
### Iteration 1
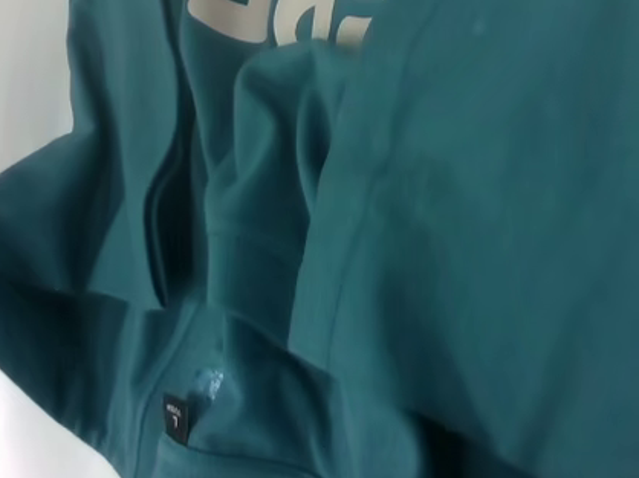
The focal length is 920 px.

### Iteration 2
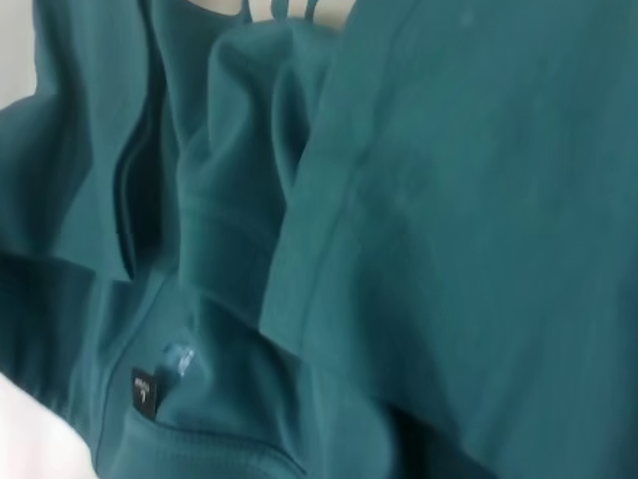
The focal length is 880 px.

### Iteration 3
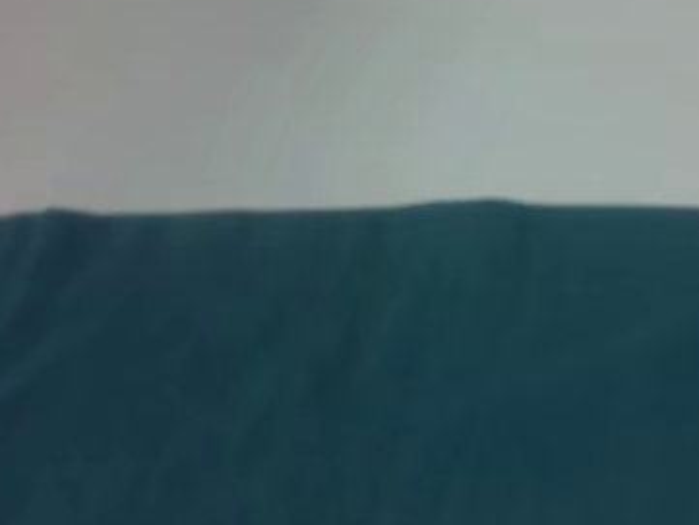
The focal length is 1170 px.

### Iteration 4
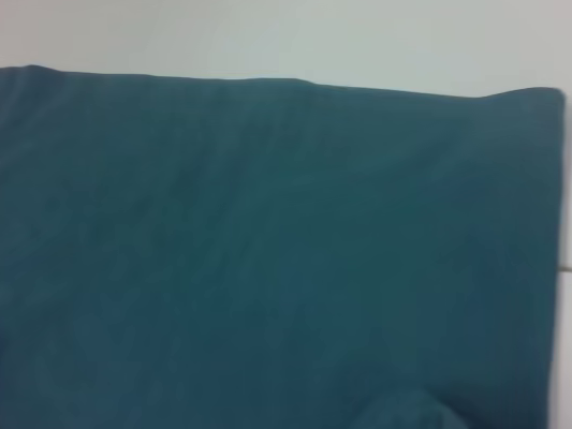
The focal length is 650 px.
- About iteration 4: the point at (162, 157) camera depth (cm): 39.3
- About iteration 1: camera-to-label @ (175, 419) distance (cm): 31.5
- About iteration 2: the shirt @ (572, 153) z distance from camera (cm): 20.0
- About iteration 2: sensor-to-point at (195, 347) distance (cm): 28.9
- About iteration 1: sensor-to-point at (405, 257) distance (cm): 25.1
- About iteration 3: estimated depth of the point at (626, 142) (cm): 44.7
